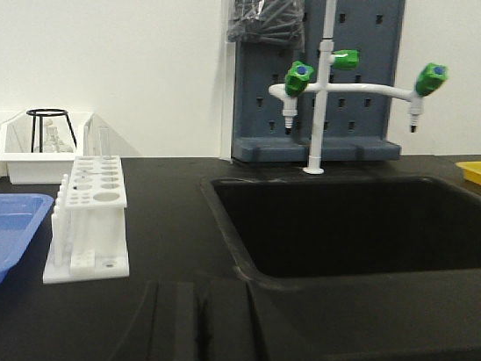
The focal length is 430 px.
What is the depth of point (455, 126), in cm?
118.1
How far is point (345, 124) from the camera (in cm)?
110.0
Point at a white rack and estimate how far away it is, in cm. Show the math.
Location: (88, 246)
Edge pixels: (52, 220), (124, 218)
Size in pixels = √((124 - 52)² + (220 - 218)²) = 72 px
True size ≈ 8.5 cm
Depth = focal length · true size / size in pixels = 430 · 8.5 / 72 = 50.8 cm
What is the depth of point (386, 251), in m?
0.998
